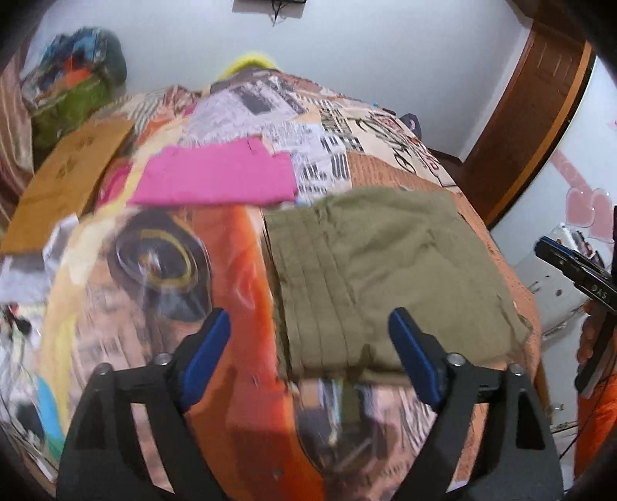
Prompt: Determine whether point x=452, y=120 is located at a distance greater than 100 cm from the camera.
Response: Yep

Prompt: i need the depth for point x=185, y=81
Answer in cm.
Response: About 109.1 cm

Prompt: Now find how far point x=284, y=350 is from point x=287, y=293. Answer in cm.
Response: About 4.7 cm

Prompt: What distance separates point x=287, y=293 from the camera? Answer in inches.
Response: About 7.1 in

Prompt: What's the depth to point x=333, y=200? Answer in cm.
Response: About 25.4 cm

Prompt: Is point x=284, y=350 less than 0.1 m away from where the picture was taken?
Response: Nope

